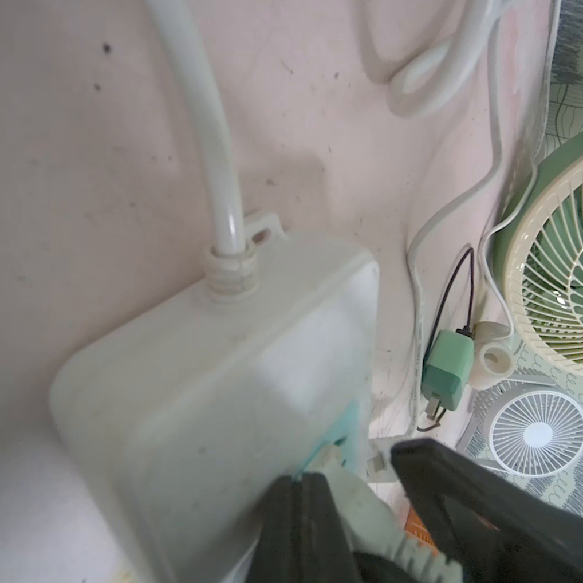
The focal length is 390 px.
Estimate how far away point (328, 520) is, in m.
0.08
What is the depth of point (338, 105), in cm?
11.5
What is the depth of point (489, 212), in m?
0.32
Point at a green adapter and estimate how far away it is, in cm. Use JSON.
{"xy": [446, 367], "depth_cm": 28.5}
